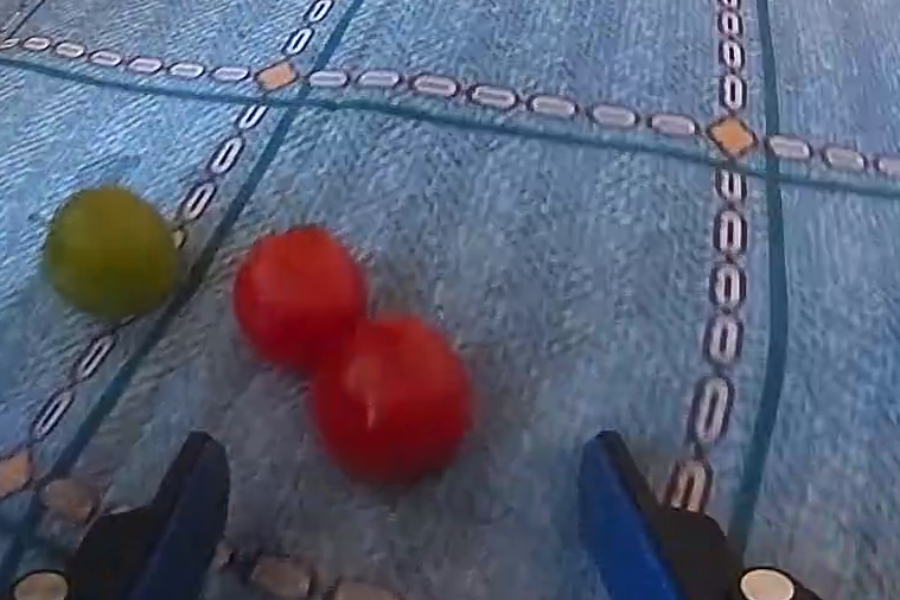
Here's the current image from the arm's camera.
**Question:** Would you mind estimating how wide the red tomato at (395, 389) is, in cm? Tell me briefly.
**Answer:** 2.6 cm or so.

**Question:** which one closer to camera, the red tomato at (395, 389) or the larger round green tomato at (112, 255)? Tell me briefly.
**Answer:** I'd say the red tomato.

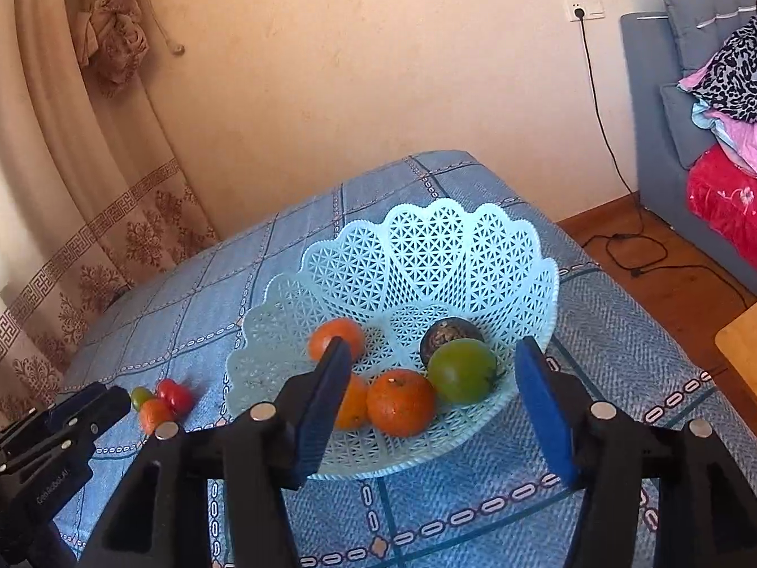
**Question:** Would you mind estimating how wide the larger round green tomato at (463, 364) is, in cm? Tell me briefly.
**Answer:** 3.4 cm or so.

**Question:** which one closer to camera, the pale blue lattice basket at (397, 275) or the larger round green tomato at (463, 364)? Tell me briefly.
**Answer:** I'd say the larger round green tomato.

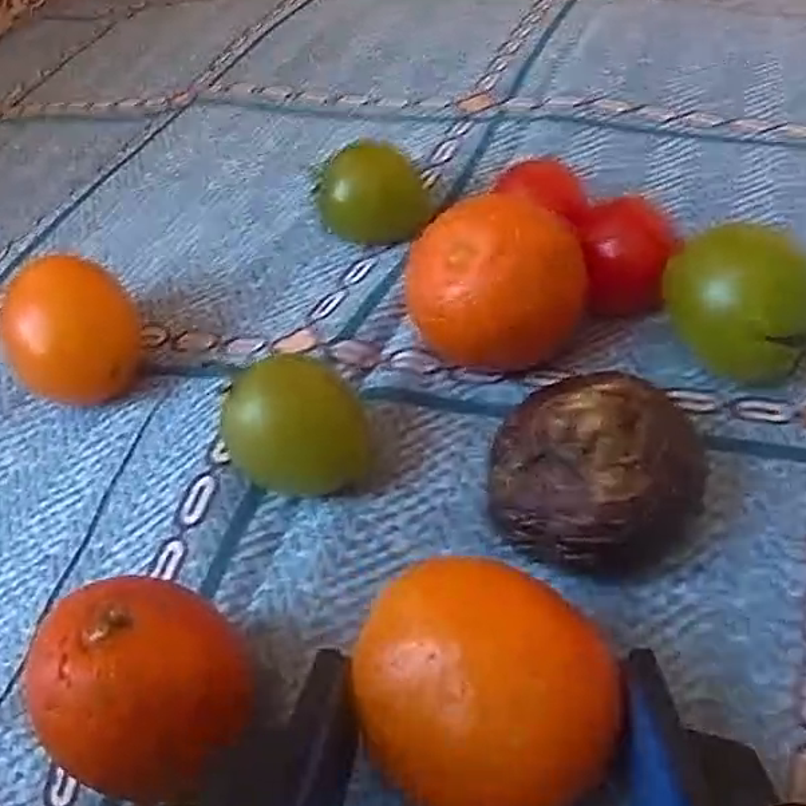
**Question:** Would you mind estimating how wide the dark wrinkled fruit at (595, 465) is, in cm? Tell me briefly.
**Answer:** 3.8 cm or so.

